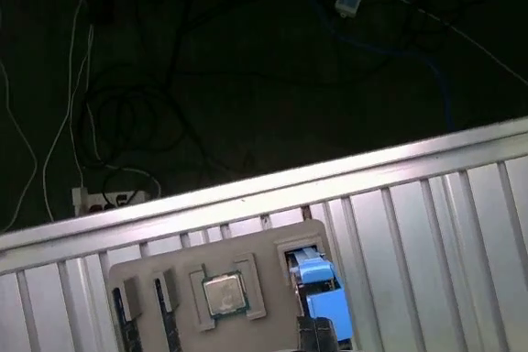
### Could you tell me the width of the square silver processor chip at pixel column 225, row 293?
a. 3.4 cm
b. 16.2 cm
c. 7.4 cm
a

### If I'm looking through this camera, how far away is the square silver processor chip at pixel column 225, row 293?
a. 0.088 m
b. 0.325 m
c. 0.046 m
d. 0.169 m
b

